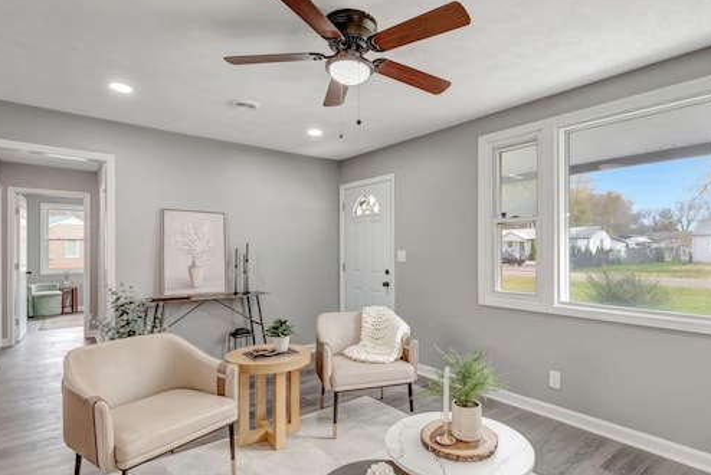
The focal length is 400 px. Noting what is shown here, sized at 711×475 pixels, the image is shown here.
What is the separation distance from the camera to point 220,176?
4.48 metres

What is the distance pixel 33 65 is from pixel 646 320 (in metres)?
4.34

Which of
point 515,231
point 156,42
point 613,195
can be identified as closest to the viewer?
point 156,42

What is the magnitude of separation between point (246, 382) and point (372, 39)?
85.2 inches

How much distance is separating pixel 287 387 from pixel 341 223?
2.65 meters

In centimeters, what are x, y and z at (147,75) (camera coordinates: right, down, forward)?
(-143, -111, 290)

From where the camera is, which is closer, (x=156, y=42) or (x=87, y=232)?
(x=156, y=42)

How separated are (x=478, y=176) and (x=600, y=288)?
1381mm

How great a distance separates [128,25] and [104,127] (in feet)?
6.28

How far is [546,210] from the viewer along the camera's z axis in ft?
10.3

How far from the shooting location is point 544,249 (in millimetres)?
3136

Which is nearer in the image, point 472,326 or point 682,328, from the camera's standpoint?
point 682,328

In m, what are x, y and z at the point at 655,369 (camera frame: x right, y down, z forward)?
(1.93, 0.85, 2.48)

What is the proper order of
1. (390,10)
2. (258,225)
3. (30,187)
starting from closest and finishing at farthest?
1. (390,10)
2. (258,225)
3. (30,187)

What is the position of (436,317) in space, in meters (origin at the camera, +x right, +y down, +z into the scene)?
(0.83, 0.81, 4.00)

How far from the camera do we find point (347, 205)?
5.25 m

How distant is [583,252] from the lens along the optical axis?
3.03 meters

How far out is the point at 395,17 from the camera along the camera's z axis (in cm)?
213

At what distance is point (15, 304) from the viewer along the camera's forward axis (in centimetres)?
567

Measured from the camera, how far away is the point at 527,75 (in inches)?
109

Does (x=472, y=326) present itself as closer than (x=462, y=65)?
No

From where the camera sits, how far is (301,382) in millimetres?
3922

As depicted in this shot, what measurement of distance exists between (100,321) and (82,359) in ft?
5.29
